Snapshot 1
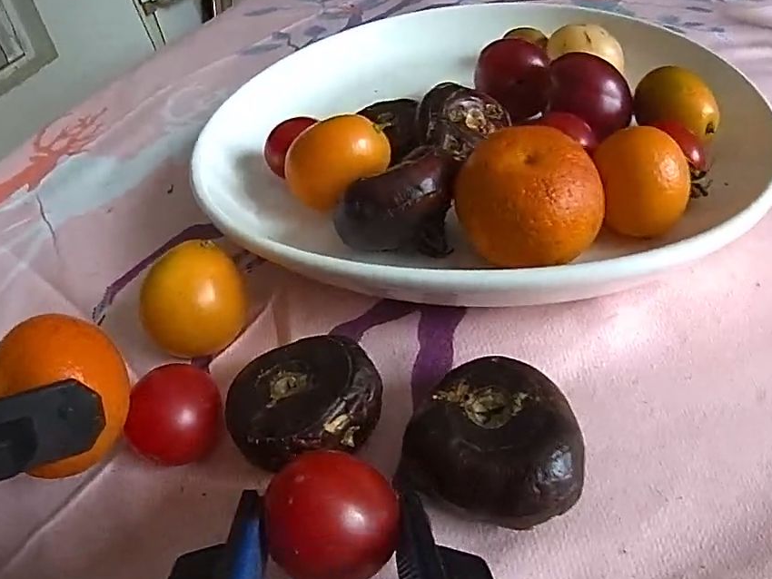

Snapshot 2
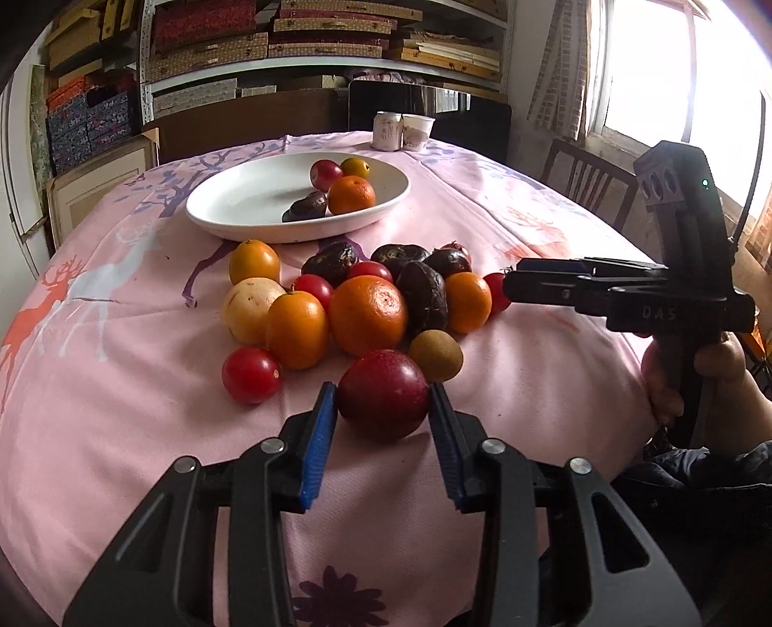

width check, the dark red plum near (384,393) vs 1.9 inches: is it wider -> no
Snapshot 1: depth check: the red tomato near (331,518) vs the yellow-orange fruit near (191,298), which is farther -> the yellow-orange fruit
